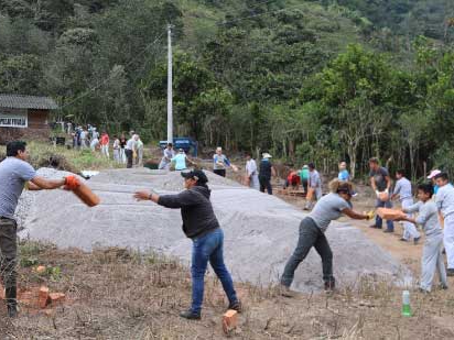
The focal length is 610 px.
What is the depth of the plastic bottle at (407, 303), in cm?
661.3
